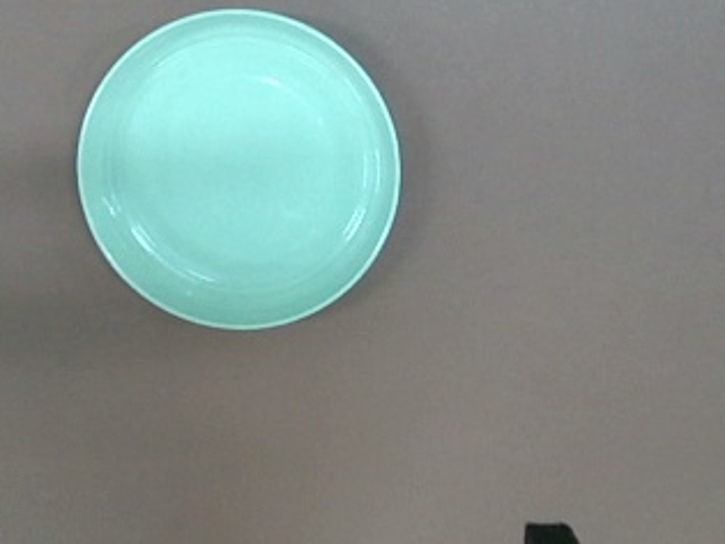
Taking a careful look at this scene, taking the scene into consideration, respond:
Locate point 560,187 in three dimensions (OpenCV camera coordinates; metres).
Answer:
(0.125, -0.054, 0.571)

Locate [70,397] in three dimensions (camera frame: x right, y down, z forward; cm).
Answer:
(-20.0, 8.5, 60.6)

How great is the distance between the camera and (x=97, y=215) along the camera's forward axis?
54.9 centimetres

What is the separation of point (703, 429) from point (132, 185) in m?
0.413

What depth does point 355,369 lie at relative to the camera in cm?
60.2

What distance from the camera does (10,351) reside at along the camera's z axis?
0.596 metres

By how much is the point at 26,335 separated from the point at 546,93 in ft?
1.234

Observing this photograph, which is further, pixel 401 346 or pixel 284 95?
pixel 401 346

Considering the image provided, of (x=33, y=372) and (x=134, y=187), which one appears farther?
(x=33, y=372)

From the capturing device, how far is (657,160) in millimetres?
567

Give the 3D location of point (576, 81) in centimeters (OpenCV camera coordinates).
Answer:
(13.2, -11.8, 55.3)

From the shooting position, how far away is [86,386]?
60.4cm

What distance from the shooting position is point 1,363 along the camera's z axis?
1.965 ft

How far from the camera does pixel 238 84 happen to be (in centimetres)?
54.8

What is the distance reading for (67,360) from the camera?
599mm

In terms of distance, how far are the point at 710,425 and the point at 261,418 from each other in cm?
30.3

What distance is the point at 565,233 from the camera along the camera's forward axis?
22.79 inches

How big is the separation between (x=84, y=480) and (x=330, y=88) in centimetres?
32.2

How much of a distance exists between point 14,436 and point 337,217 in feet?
0.896

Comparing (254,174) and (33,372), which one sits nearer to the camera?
(254,174)

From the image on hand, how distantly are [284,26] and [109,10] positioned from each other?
112mm
